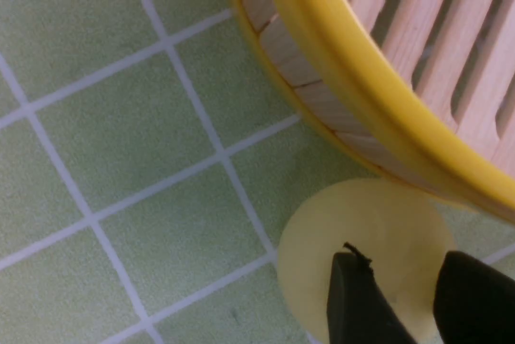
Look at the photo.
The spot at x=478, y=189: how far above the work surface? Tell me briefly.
It's 0.064 m up.
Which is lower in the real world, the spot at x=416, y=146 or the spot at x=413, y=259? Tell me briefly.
The spot at x=413, y=259 is lower.
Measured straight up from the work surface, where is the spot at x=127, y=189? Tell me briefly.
Its height is 0.000 m.
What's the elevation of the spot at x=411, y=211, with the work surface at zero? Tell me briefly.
It's 0.021 m up.
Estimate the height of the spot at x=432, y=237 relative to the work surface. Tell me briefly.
It's 0.025 m up.
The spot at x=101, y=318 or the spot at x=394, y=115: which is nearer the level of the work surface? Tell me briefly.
The spot at x=101, y=318 is lower.
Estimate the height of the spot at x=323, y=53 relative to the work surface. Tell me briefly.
Its height is 0.060 m.
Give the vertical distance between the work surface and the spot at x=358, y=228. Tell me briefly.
Its height is 0.018 m.
